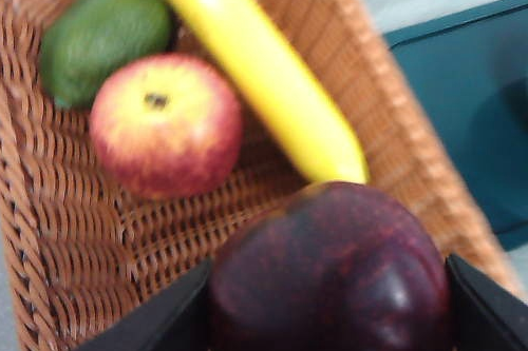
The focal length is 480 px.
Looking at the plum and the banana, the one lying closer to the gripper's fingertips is the plum.
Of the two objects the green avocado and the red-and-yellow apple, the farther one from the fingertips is the green avocado.
